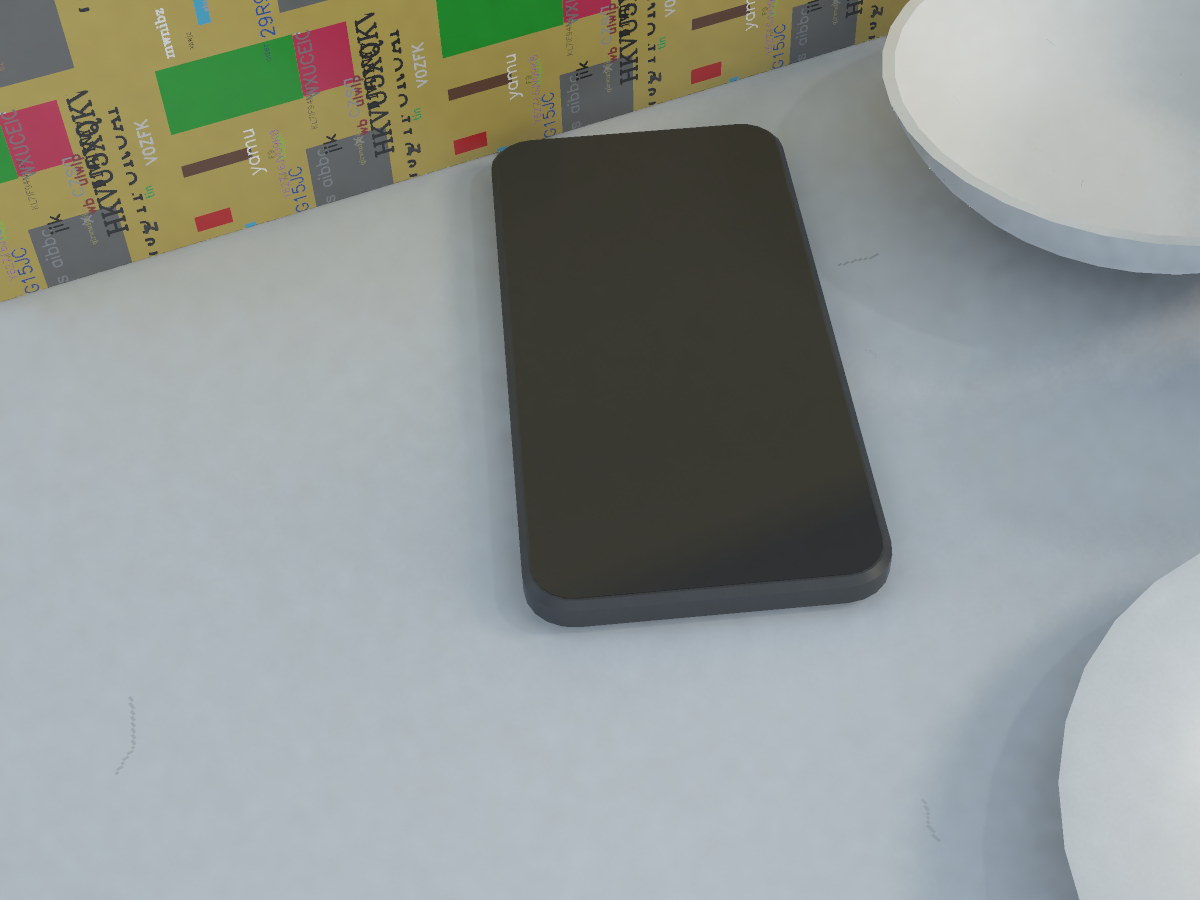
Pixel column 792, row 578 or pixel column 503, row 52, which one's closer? Pixel column 792, row 578.
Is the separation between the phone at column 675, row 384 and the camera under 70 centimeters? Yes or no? Yes.
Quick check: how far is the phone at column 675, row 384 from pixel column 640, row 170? 7.7 centimeters.
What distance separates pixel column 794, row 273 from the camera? 39.7 centimeters.
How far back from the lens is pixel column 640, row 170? 42.6 centimeters.
